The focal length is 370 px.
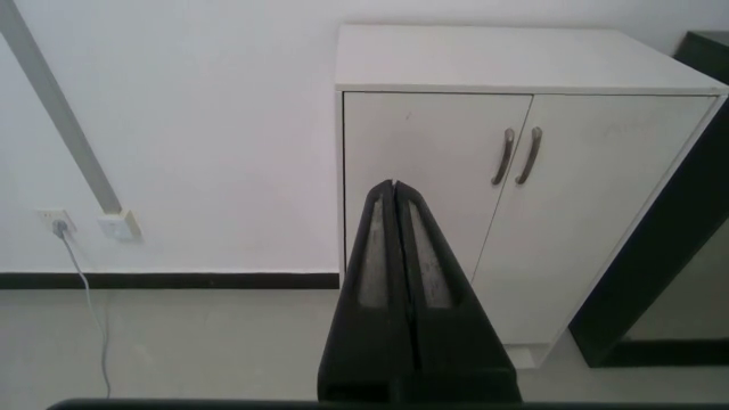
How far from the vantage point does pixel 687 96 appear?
54.1 cm

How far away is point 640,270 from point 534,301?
0.28 m

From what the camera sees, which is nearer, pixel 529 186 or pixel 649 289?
pixel 529 186

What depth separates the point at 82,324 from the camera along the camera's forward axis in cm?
115.6

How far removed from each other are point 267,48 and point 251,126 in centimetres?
18.9

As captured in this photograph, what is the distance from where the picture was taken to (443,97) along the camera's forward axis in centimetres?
52.1

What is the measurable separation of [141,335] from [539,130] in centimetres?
121.6

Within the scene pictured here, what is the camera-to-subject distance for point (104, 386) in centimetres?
103.3

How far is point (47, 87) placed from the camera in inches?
31.08

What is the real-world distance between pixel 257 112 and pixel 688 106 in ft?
2.60

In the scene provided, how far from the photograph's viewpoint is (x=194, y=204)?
1.02 m

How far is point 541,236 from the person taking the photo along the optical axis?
28.43 inches

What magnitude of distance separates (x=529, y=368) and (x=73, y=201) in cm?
138.4

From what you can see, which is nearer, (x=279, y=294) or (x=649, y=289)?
(x=649, y=289)

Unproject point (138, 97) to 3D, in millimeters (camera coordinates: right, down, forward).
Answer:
(-501, -252, 825)

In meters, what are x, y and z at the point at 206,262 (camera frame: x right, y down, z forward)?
(-0.495, 0.165, 1.178)

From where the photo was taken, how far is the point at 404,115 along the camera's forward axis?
1.754 ft

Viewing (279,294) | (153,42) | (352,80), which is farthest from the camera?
(279,294)

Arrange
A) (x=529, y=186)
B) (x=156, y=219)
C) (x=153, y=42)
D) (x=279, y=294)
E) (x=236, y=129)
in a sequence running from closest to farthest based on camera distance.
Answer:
(x=529, y=186) < (x=153, y=42) < (x=236, y=129) < (x=156, y=219) < (x=279, y=294)

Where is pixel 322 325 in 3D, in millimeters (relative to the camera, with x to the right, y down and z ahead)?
(-127, 362, 1174)

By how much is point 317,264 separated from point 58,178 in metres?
0.73

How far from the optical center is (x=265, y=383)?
3.451ft

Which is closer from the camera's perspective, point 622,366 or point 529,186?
point 529,186
